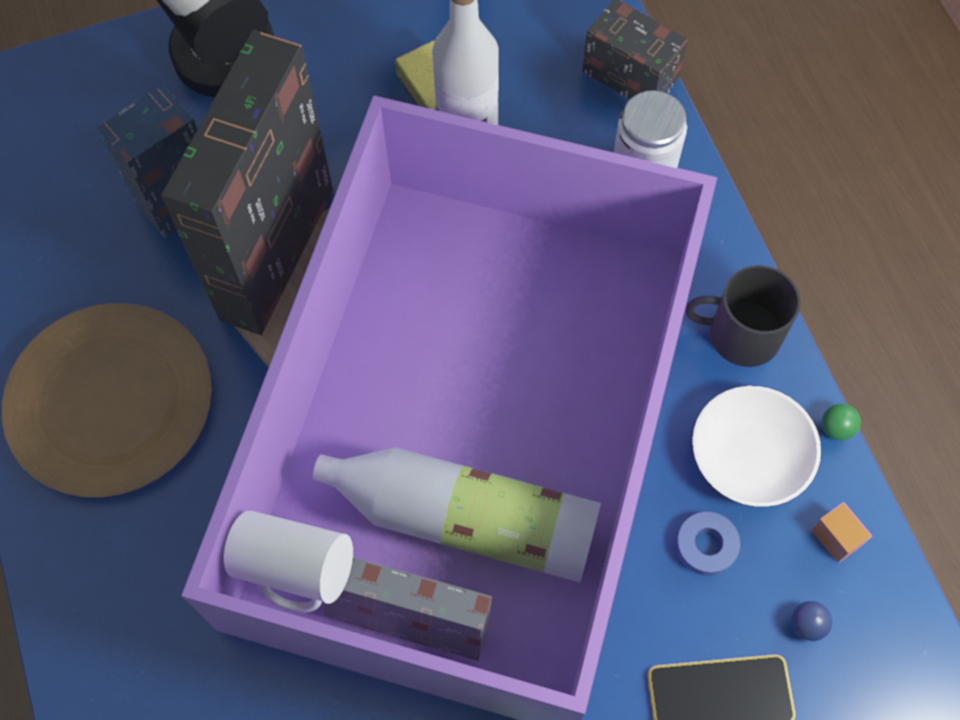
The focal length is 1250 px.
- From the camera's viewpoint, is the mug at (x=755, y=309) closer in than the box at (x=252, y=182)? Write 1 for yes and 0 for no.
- 0
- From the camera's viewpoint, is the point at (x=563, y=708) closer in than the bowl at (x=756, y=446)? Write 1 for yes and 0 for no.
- 1
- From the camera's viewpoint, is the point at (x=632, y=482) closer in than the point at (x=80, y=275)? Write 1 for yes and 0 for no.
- 1
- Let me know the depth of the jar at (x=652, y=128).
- 1.48 metres
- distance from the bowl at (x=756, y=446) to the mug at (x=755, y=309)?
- 0.18 metres
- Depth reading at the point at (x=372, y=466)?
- 1.35 metres
